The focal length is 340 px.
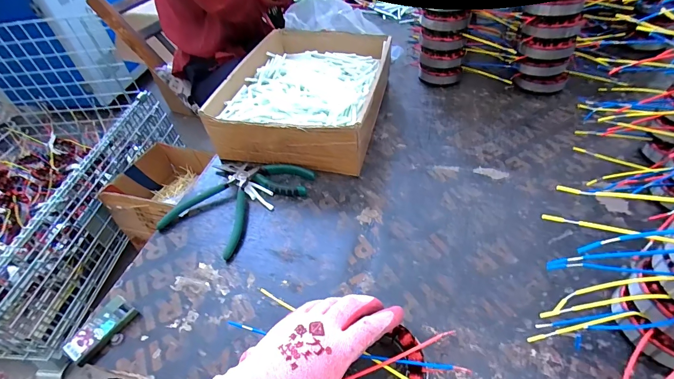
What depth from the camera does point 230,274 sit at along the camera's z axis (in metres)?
0.405

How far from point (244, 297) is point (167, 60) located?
3.087 feet

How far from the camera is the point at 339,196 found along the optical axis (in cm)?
48.0

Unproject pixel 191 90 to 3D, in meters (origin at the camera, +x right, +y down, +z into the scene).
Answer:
(-0.418, -0.284, 0.982)

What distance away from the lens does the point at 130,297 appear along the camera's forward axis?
15.37 inches

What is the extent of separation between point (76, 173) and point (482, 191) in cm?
98.6

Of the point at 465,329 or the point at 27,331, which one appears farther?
the point at 27,331

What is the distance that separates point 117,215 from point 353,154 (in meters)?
0.788

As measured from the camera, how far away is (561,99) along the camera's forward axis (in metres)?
0.620

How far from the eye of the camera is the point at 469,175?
494 millimetres

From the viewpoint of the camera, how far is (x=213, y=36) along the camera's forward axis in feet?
2.834

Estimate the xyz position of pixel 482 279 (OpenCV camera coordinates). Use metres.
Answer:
(0.162, 0.099, 0.378)

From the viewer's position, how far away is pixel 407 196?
1.553 ft

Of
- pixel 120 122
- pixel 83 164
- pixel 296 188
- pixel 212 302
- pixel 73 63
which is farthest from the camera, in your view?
pixel 73 63

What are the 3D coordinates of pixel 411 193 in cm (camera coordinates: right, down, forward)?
(10.4, 0.6, 47.6)

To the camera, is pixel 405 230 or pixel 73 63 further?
pixel 73 63

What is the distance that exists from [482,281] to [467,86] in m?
0.435

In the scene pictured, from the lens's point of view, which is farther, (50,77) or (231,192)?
(50,77)

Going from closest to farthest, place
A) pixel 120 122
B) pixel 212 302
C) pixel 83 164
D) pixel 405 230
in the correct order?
pixel 212 302, pixel 405 230, pixel 83 164, pixel 120 122

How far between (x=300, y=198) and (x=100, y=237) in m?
0.781

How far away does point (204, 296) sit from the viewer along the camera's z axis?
0.388m

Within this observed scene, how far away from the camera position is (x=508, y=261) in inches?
15.38

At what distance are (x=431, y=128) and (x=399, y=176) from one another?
0.442 feet
